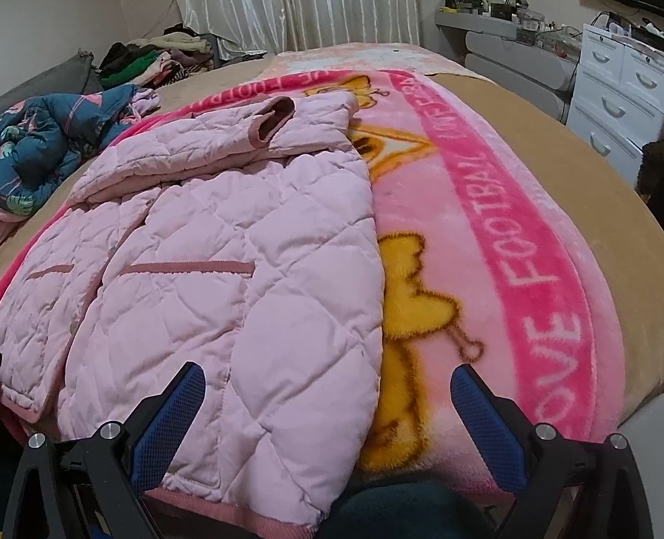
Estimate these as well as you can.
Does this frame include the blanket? Yep
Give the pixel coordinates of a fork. I can't tell, because I don't see any fork.
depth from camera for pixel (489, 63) 146.1 centimeters or so.
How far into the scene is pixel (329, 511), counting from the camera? It's about 11.5 centimeters away.
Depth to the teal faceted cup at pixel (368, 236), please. No teal faceted cup in view, so I can't say.
